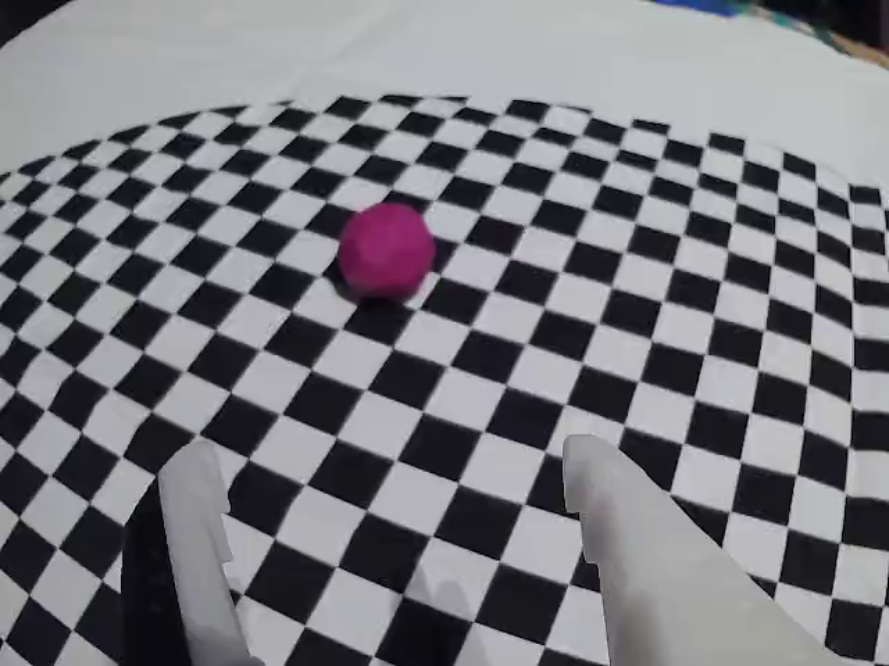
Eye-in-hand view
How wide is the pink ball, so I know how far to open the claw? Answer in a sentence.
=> Width-wise, the pink ball comes in at 3.3 centimetres.
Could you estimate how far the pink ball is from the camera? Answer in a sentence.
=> From the look of it, the pink ball is 24.9 centimetres from the camera.
